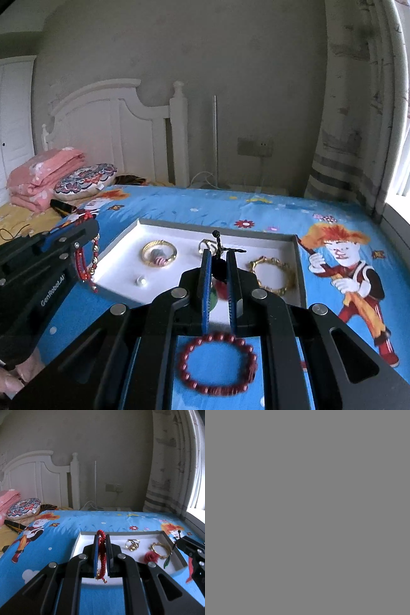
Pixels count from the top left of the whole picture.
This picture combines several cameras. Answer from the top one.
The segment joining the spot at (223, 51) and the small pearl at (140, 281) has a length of 103.8 cm.
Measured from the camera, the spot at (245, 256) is 29.8 cm away.
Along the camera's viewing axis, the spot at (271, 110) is 82.8 cm out.
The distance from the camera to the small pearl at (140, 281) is 24.8 cm.
